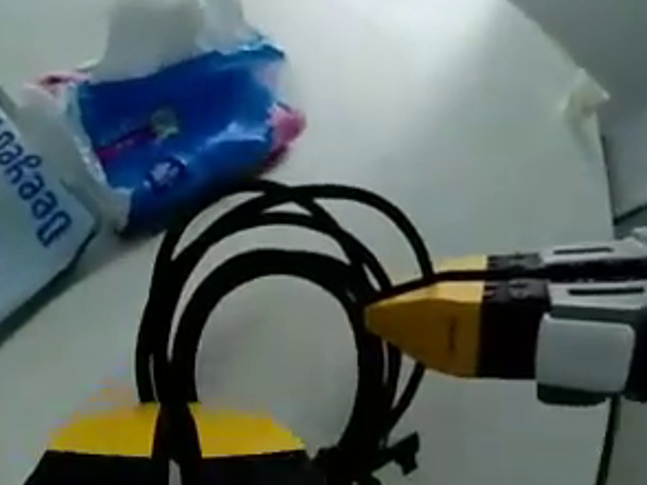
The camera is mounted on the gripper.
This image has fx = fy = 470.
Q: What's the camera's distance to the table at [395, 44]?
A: It's roughly 423 millimetres from the lens.
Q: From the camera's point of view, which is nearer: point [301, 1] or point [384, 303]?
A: Point [384, 303] is in front.
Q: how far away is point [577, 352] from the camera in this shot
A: Maybe 110 millimetres.
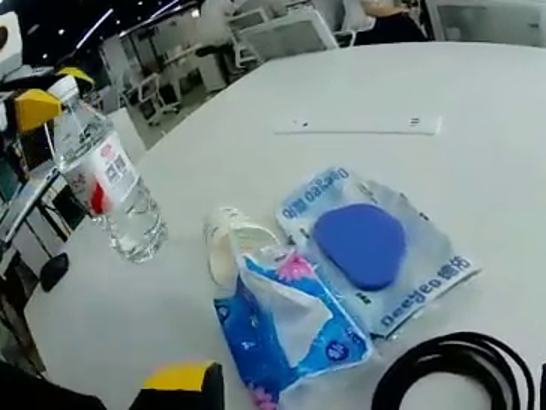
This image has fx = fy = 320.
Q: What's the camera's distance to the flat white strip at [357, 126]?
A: It's roughly 522 millimetres from the lens.
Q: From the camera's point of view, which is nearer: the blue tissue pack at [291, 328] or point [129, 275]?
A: The blue tissue pack at [291, 328] is in front.
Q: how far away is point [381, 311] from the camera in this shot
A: Maybe 233 millimetres.
